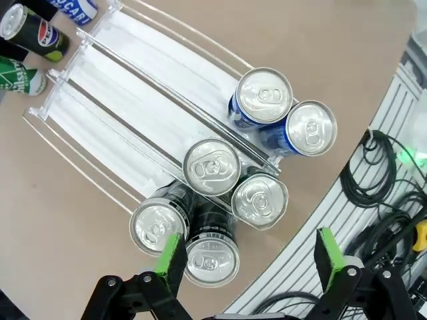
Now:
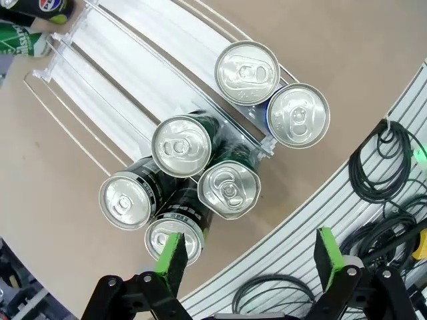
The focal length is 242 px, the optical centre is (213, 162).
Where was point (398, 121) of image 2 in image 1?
[379, 129]
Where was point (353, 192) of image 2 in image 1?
[348, 201]
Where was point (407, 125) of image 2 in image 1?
[387, 130]
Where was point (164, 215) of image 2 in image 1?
[199, 235]
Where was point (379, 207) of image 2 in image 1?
[374, 211]
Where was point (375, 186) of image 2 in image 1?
[367, 192]
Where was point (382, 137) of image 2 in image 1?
[367, 146]
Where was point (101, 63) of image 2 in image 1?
[102, 99]
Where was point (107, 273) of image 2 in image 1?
hidden
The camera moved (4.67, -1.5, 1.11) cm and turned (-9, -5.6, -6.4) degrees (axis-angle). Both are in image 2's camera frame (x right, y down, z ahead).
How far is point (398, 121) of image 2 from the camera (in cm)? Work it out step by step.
Same point in image 1: (379, 129)
Lens distortion: too large to triangulate
Depth by eye ≈ 41.7 cm
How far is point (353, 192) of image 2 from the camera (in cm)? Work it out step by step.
Same point in image 1: (348, 201)
Lens distortion: too large to triangulate
Depth by eye ≈ 46.8 cm
